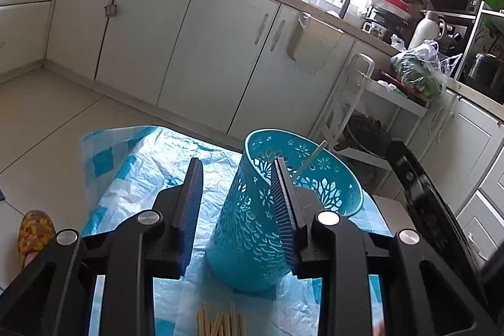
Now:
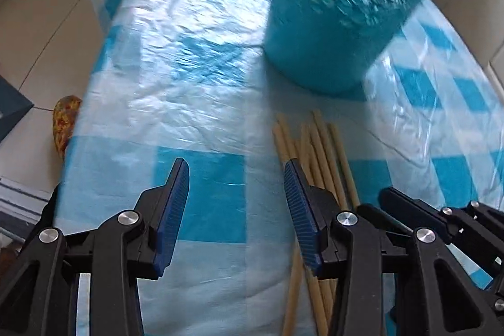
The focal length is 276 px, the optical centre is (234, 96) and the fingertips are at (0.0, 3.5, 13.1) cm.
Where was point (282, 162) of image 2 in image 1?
[199, 333]
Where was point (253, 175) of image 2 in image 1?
[178, 335]
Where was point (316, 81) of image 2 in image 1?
[238, 284]
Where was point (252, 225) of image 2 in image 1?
out of view
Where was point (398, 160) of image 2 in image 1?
out of view
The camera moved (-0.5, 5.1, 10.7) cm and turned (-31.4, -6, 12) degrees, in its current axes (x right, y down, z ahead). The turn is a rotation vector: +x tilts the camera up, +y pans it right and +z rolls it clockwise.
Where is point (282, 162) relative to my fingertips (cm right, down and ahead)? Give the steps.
In image 1: (199, 333)
Lens distortion: large, but it mostly cancels out here
With the camera's turn undone = (199, 333) rotated by (31.4, 6, -12) degrees = (258, 140)
Shift in x = 258 - 282 = -24 px
Pixels from centre = 258 - 234 = 24 px
Depth = (focal length · move right - pixels from centre · move ahead) / shift = (276 · (-0.5) - 24 · 10.7) / (-24) = (-138 - 256.8) / (-24) = -394.8 / (-24) = 16.4 cm
Right of the camera ≈ 3.0 cm
Down from the camera ≈ 4.1 cm
From the fingertips = (right, down, depth) - fingertips = (3.0, 4.1, 16.4) - (0.0, 3.5, 13.1) = (3.0, 0.6, 3.3) cm
Between the fingers? no
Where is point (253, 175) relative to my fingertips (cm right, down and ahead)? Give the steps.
In image 1: (178, 335)
Lens distortion: too large to triangulate
Estimated depth ≈ 16.2 cm
Right of the camera ≈ 1.1 cm
Down from the camera ≈ 4.8 cm
From the fingertips = (right, down, depth) - fingertips = (1.1, 4.8, 16.2) - (0.0, 3.5, 13.1) = (1.1, 1.3, 3.1) cm
Between the fingers? no
